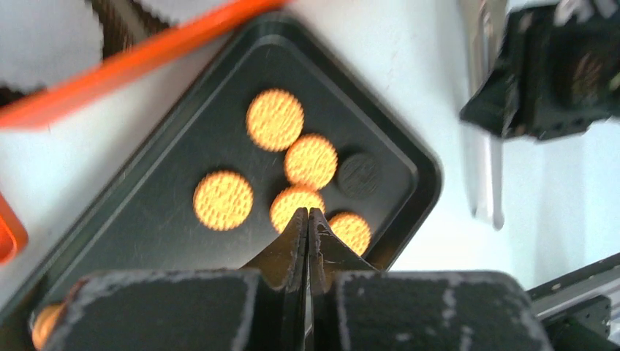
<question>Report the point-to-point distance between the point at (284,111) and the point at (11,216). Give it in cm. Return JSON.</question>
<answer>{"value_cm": 21.3}</answer>
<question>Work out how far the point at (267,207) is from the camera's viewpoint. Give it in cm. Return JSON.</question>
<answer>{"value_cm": 28.5}</answer>
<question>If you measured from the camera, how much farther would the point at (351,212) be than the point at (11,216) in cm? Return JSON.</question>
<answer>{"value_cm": 8.9}</answer>
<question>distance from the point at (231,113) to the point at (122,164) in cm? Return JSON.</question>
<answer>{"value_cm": 9.1}</answer>
